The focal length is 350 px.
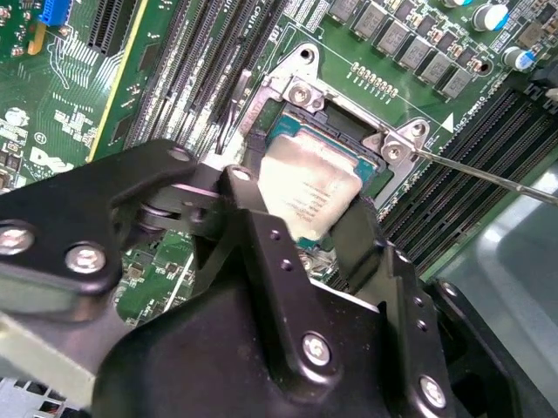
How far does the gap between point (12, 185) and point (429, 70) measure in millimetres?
190

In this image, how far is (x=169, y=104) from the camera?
0.457 feet

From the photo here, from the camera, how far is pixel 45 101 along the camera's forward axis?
0.467ft

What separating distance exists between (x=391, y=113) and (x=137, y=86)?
9.9 centimetres

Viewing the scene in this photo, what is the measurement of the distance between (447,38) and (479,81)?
2.3 cm

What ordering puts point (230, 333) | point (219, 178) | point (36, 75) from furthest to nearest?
point (36, 75) → point (219, 178) → point (230, 333)

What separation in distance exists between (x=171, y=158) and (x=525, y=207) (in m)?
0.159

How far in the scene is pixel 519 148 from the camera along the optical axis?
146mm

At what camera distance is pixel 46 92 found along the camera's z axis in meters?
0.140

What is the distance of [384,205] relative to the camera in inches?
6.44

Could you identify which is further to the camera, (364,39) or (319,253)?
(319,253)

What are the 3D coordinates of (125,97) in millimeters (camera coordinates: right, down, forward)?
(-53, -38, 119)

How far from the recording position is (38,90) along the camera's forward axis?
140 millimetres

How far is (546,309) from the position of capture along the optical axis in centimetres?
13.2

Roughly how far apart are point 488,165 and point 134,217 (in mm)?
146

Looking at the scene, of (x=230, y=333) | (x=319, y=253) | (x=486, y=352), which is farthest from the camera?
(x=319, y=253)

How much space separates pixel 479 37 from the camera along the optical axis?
0.127m

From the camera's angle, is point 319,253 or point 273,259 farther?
point 319,253

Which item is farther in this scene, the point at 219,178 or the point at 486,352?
the point at 219,178

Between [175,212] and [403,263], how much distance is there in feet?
0.244

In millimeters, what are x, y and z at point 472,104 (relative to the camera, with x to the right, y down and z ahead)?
(80, -42, 140)

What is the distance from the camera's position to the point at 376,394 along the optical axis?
6.8 cm

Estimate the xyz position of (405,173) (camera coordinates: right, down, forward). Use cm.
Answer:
(5.7, -1.5, 15.4)
